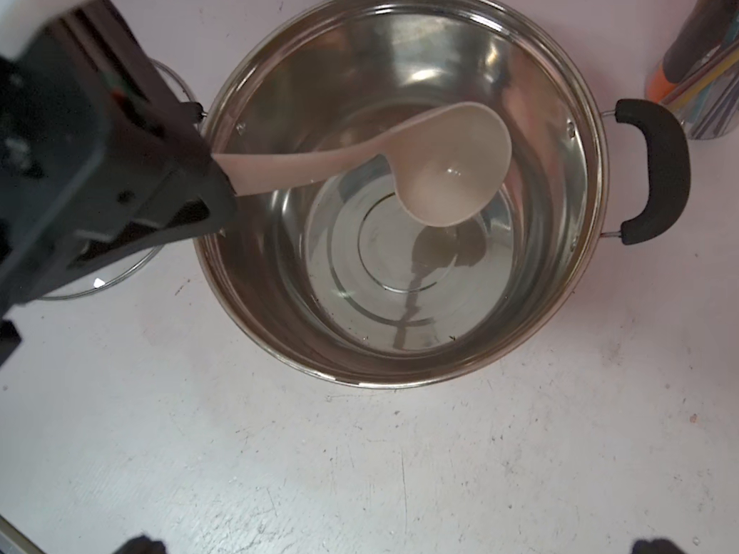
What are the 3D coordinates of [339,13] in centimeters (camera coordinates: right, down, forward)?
(-2.1, -18.1, 36.4)

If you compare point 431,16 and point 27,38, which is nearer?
point 27,38

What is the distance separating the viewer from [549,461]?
0.345 metres

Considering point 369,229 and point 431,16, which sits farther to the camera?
point 369,229

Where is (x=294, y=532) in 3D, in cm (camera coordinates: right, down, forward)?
(-5.6, 18.3, 36.6)

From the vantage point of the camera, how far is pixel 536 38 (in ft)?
1.021

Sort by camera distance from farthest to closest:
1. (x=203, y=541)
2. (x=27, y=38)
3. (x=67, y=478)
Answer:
(x=67, y=478) > (x=203, y=541) > (x=27, y=38)

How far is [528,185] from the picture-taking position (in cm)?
37.3

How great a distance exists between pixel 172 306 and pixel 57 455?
0.480ft

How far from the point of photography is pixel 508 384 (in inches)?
14.40

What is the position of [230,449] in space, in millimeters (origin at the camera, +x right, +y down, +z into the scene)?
(-111, 131, 394)

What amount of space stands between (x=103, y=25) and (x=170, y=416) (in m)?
0.357

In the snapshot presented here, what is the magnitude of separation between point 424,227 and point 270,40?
0.179 meters

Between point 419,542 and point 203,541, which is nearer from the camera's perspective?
point 419,542

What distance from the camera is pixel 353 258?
42.3 cm

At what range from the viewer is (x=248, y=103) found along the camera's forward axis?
36.4 cm

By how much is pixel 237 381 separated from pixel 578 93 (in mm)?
327

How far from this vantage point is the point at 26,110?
0.293ft

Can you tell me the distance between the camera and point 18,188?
0.293 feet

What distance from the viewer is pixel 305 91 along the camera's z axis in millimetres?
392

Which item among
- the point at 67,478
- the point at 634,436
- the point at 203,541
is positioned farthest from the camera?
the point at 67,478

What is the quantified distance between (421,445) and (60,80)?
0.332 meters

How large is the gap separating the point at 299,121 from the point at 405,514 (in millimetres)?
302
